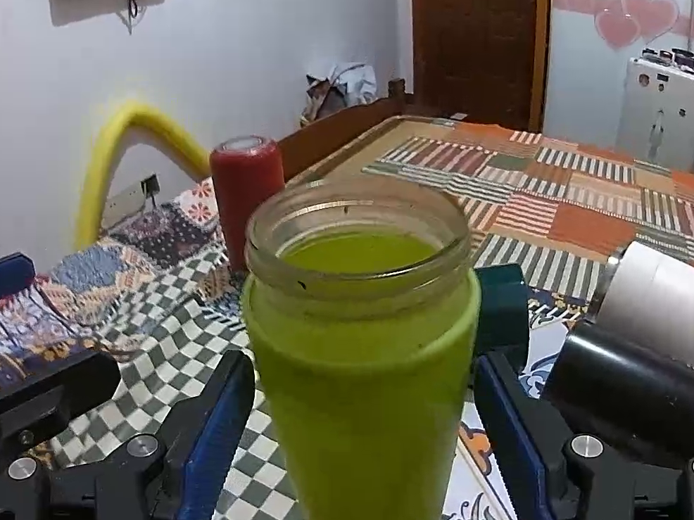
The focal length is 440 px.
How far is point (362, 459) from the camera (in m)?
0.103
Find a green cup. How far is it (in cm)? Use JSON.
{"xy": [360, 304], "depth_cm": 8.3}
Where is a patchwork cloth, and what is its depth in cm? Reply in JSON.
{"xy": [547, 205], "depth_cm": 85.9}
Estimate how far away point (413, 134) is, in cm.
125.7
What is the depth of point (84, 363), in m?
0.100
